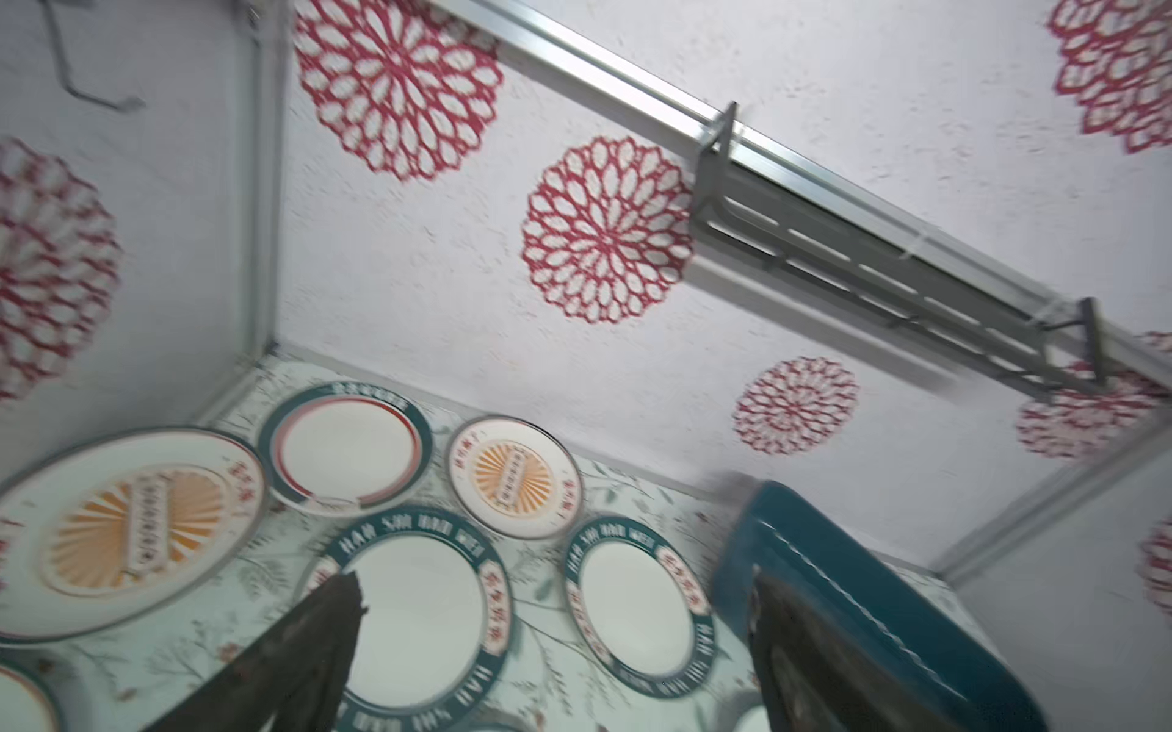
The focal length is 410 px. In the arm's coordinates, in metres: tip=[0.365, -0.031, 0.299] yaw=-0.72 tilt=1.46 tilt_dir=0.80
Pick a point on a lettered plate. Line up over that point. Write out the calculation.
Lettered plate: at (348, 435)
Spot straight below the gripper: below the image
Gap right in the image ≈ -0.112 m
Gap up in the image ≈ 0.296 m
Image right, in the arm's axes = (cos(yaw), sin(yaw)) = (cos(-0.72), sin(-0.72)) = (0.752, -0.659)
Image up, in the arm's axes = (-sin(yaw), cos(yaw)) = (0.659, 0.752)
Move = gap right × image right + gap up × image up = -0.112 × (0.752, -0.659) + 0.296 × (0.659, 0.752) = (0.111, 0.296) m
New position = tip + move = (0.365, -0.031) + (0.111, 0.296) = (0.476, 0.265) m
Length of the move = √(0.111² + 0.296²) = 0.316 m
Lined up before moving (within 0.02 m)? 0.316 ≥ 0.02, so no
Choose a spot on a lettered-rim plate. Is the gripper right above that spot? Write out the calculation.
Lettered-rim plate: at (677, 684)
Spot straight below the gripper: below the image
Gap right in the image ≈ 0.258 m
Gap up in the image ≈ 0.112 m
Image right, in the arm's axes = (cos(yaw), sin(yaw)) = (cos(-0.72), sin(-0.72)) = (0.752, -0.659)
Image up, in the arm's axes = (-sin(yaw), cos(yaw)) = (0.659, 0.752)
Move = gap right × image right + gap up × image up = 0.258 × (0.752, -0.659) + 0.112 × (0.659, 0.752) = (0.268, -0.086) m
New position = tip + move = (0.365, -0.031) + (0.268, -0.086) = (0.633, -0.117) m
Length of the move = √(0.268² + (-0.086)²) = 0.281 m
Lined up (within 0.02 m)? 0.281 ≥ 0.02, so no
